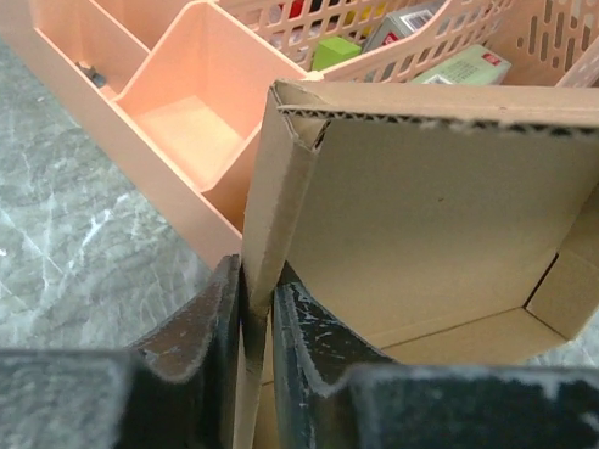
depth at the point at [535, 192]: 21.0 cm
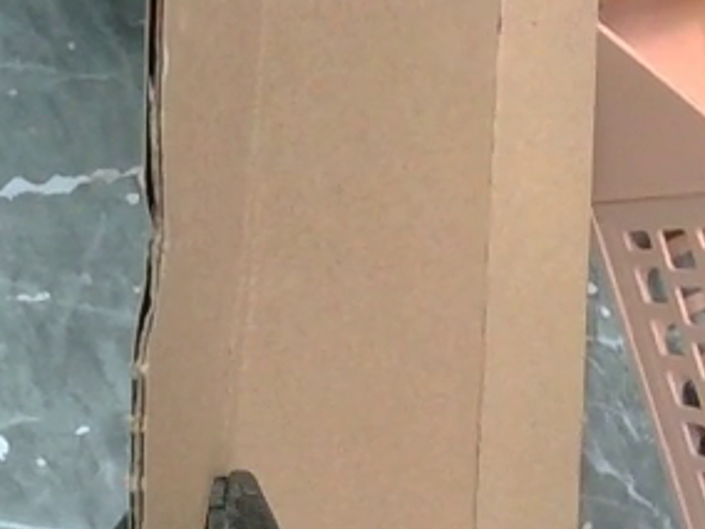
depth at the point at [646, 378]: 38.6 cm
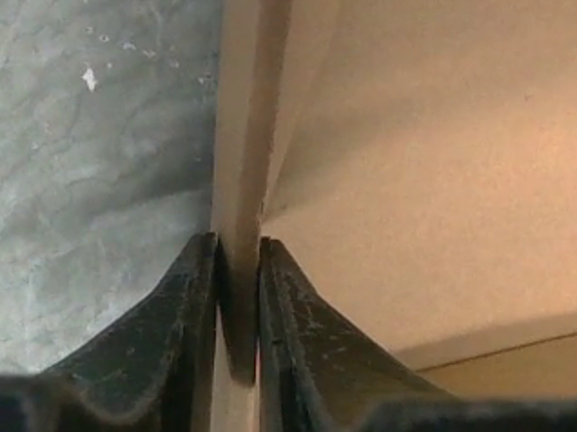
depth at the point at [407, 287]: 19.5 cm
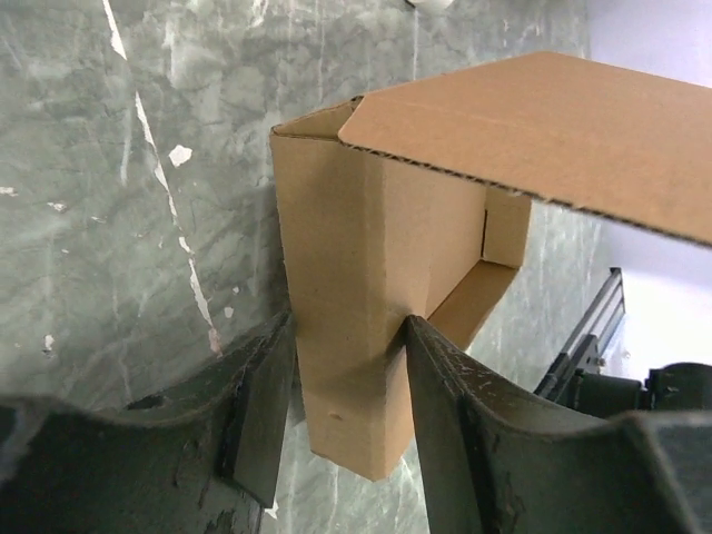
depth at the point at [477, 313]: 26.7 cm
